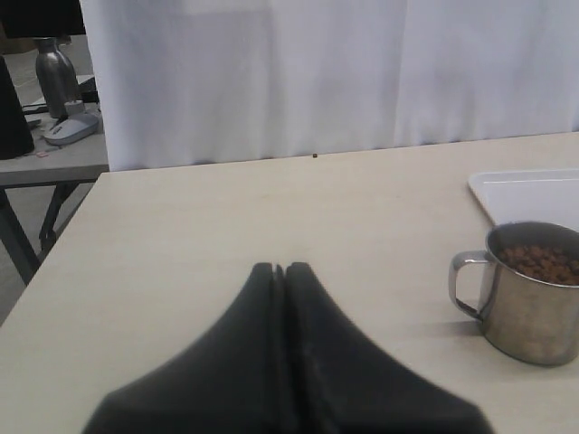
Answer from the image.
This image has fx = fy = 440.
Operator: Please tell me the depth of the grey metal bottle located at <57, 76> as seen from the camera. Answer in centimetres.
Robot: 90.2
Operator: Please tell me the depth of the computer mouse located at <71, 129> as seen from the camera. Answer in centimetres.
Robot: 81.7
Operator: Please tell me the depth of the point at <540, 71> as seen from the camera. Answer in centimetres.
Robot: 64.8
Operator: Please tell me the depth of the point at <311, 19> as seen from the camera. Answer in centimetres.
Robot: 57.9
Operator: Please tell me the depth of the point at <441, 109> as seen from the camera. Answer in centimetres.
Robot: 66.5
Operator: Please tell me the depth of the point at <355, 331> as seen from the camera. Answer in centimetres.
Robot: 8.2
